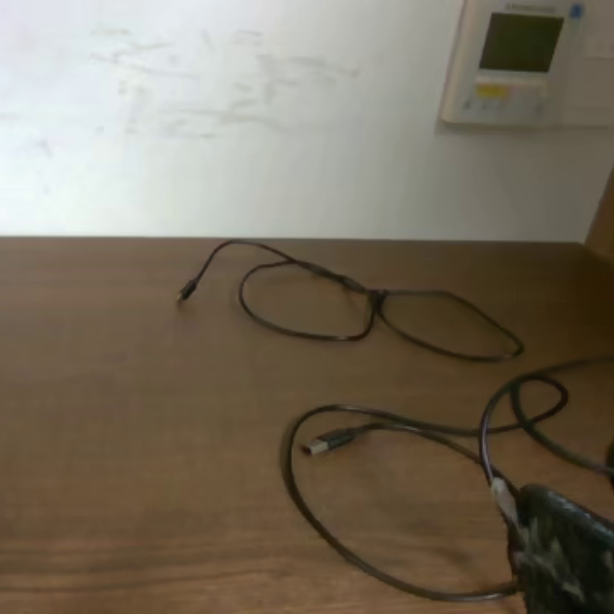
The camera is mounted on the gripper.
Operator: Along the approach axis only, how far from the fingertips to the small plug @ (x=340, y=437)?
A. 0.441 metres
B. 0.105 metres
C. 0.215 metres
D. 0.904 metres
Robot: C. 0.215 metres
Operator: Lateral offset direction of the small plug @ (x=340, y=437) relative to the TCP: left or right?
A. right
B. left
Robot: A. right
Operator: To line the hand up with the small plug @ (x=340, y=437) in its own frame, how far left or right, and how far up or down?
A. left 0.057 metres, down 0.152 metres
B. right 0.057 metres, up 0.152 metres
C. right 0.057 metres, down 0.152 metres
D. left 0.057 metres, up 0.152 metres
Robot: C. right 0.057 metres, down 0.152 metres
